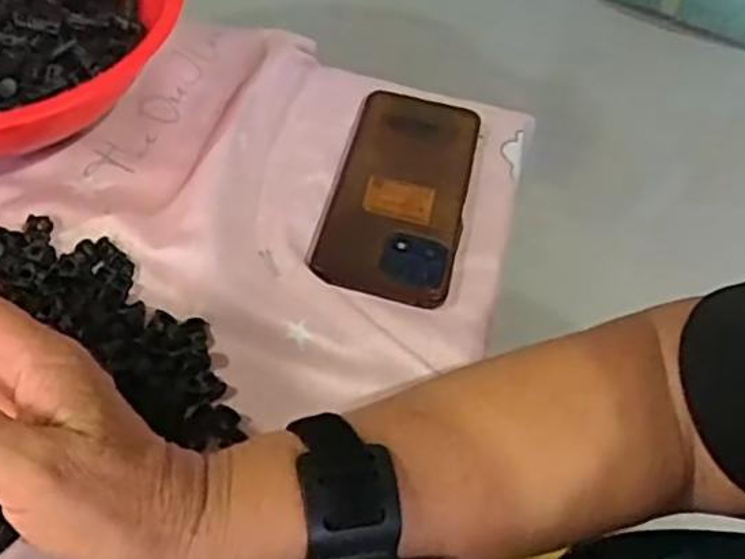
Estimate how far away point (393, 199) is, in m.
0.46
